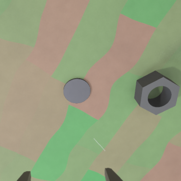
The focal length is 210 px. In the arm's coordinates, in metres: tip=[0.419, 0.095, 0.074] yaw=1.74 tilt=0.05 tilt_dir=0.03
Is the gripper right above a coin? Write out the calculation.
Coin: at (77, 90)
Where the gripper would land: (65, 81)
Offset right in the picture ≈ 0.010 m
Offset up in the picture ≈ -0.009 m
Picture right, in the arm's axes = (cos(yaw), sin(yaw)) = (cos(1.74), sin(1.74)) = (-0.168, 0.986)
Picture up, in the arm's axes = (-sin(yaw), cos(yaw)) = (-0.986, -0.168)
Move = offset right · picture right + offset up · picture up = 0.010 · (-0.168, 0.986) + (-0.009) · (-0.986, -0.168) = (0.007, 0.011) m
Target = tip + move = (0.419, 0.095) + (0.007, 0.011) = (0.426, 0.106) m
Distance to move = √(0.007² + 0.011²) = 0.013 m
Lined up (within 0.02 m)? 0.013 < 0.02, so yes
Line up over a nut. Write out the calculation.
Nut: at (160, 100)
Where the gripper would land: (65, 81)
Offset right in the picture ≈ 0.087 m
Offset up in the picture ≈ -0.018 m
Picture right, in the arm's axes = (cos(yaw), sin(yaw)) = (cos(1.74), sin(1.74)) = (-0.168, 0.986)
Picture up, in the arm's axes = (-sin(yaw), cos(yaw)) = (-0.986, -0.168)
Move = offset right · picture right + offset up · picture up = 0.087 · (-0.168, 0.986) + (-0.018) · (-0.986, -0.168) = (0.003, 0.089) m
Target = tip + move = (0.419, 0.095) + (0.003, 0.089) = (0.422, 0.184) m
Distance to move = √(0.003² + 0.089²) = 0.089 m
Lined up before moving (within 0.02 m)? 0.089 ≥ 0.02, so no
